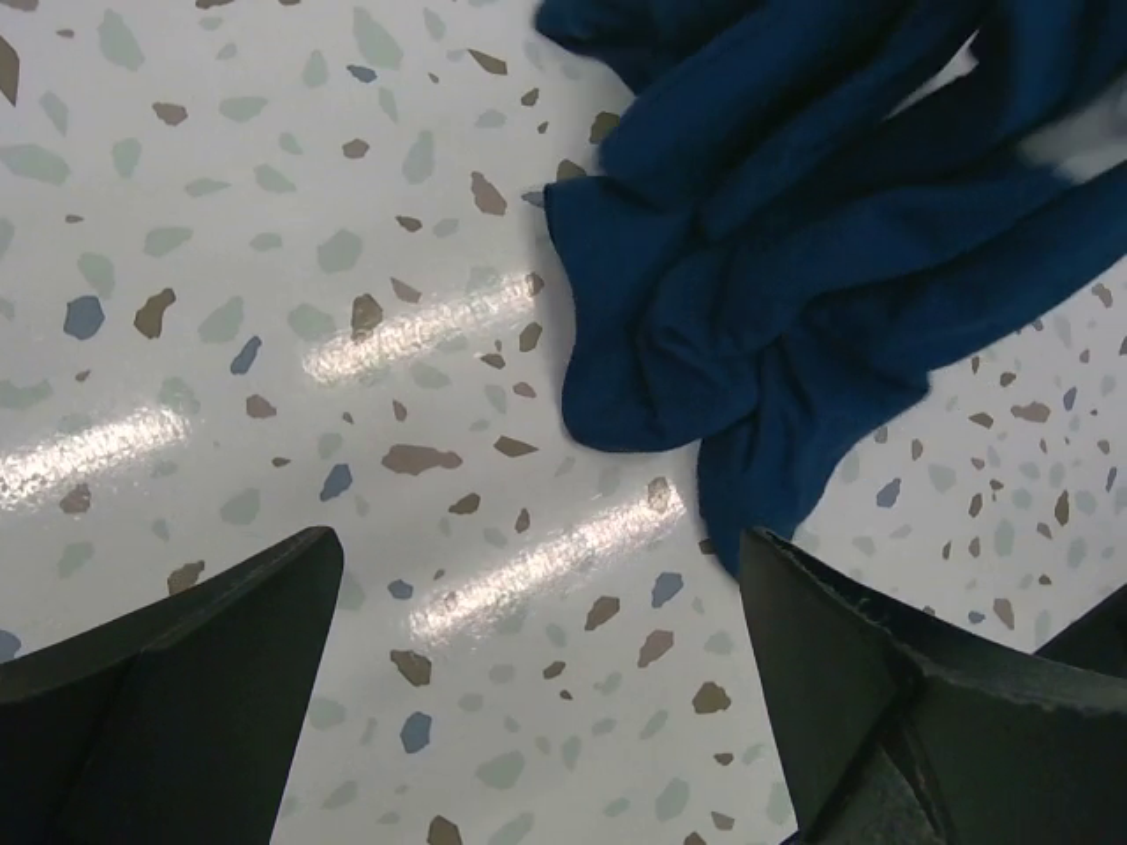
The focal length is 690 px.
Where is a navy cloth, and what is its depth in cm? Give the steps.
Pixel: (780, 250)
Endpoints: (573, 285), (1082, 285)
Span in the image = 1082 − 573 = 509 px
Real span ≈ 19.2 cm
Distance = focal length × real span ÷ span in the image = 690 × 19.2 ÷ 509 = 26.0 cm
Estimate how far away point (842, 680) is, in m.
0.093
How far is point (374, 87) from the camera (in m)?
0.277
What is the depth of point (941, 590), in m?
0.362
